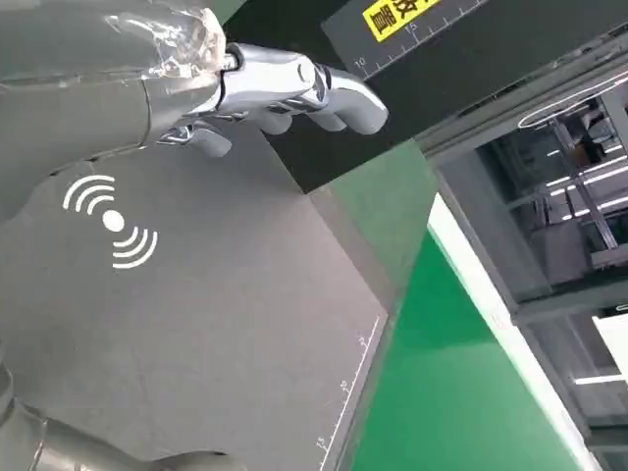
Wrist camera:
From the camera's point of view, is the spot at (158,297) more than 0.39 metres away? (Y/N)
N

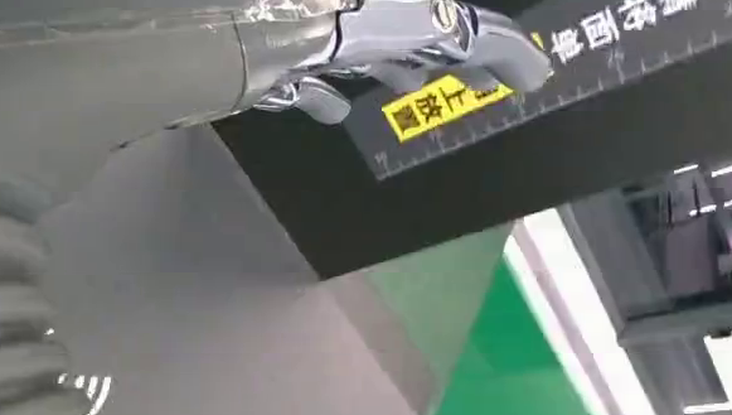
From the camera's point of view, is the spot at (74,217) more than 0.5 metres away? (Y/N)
N

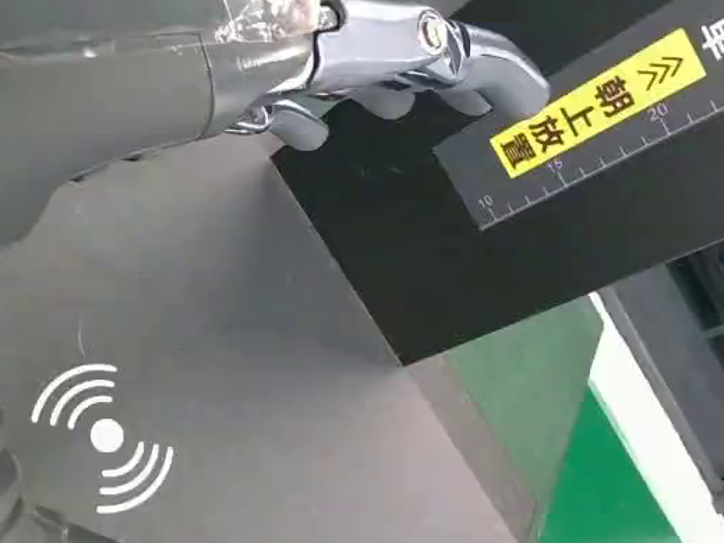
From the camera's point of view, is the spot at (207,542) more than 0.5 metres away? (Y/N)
N

